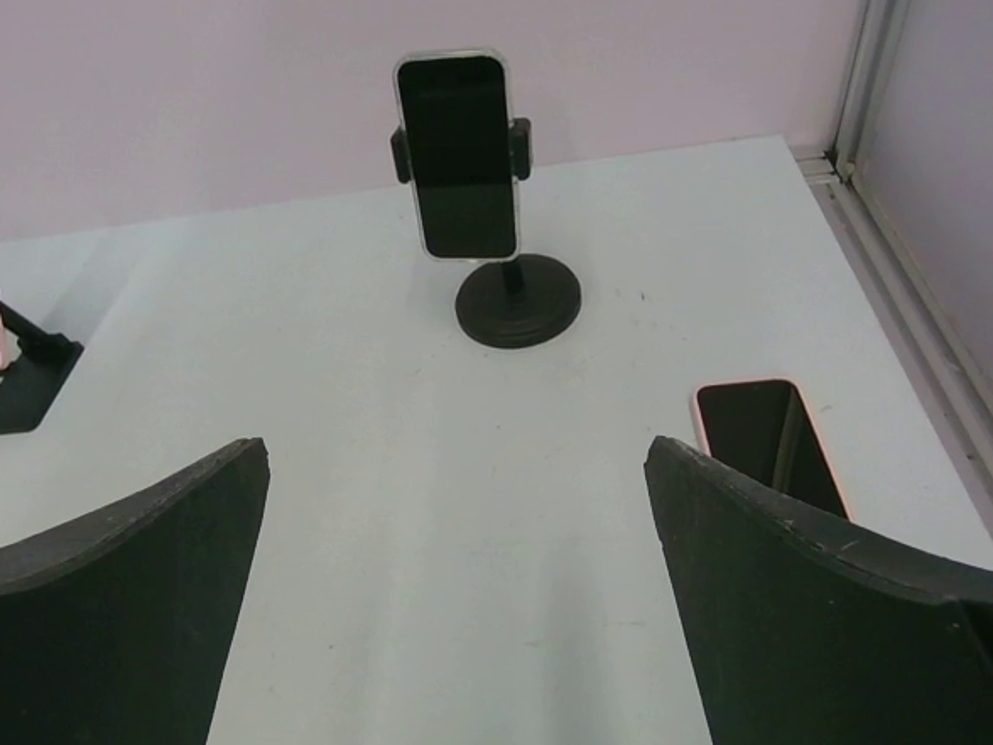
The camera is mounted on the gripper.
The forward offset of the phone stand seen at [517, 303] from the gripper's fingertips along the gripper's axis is 0.32 m.
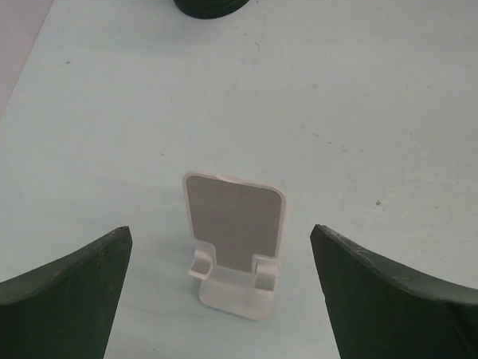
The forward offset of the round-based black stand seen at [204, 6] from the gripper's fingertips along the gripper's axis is 0.31 m.
